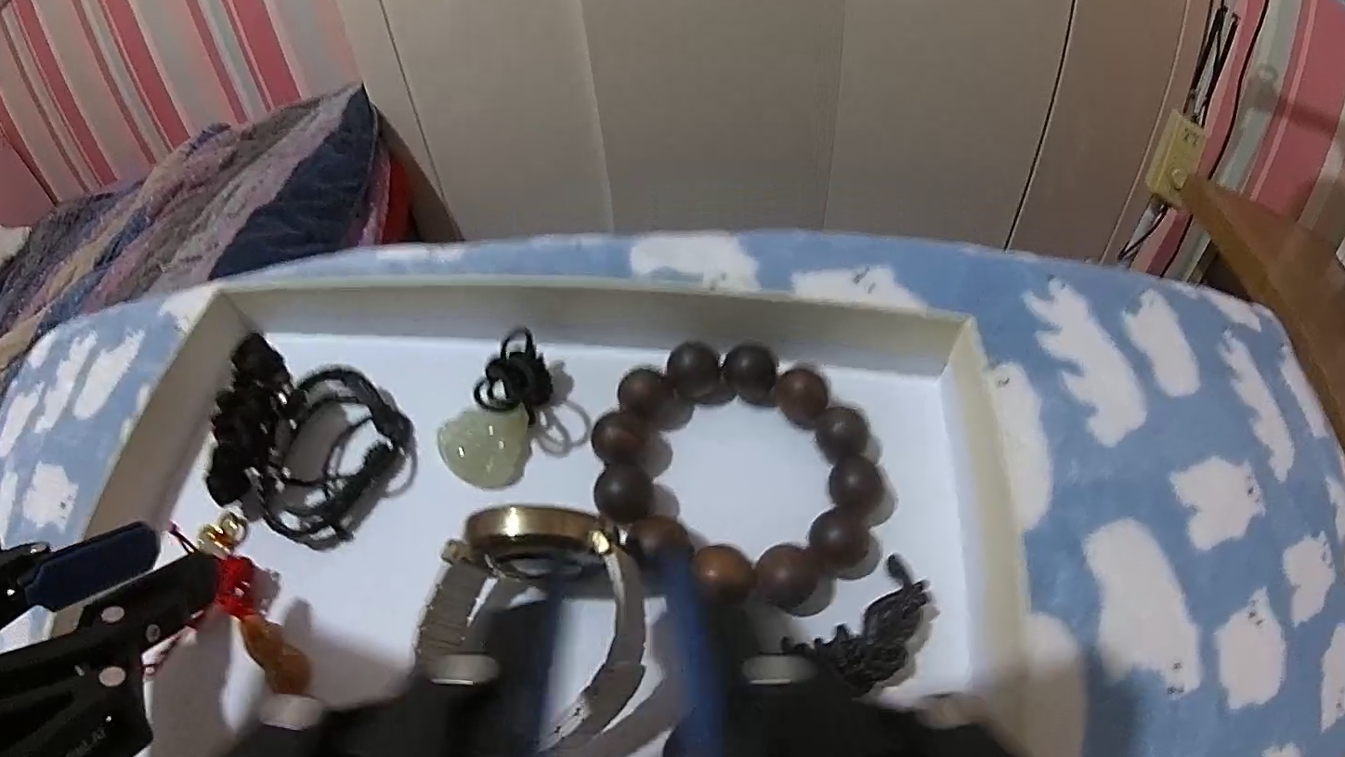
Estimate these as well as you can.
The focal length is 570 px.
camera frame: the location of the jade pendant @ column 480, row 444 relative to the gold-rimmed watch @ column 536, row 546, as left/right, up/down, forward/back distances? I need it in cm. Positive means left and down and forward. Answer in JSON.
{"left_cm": 3, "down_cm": -2, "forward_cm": 5}
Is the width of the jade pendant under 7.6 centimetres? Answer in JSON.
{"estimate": true}
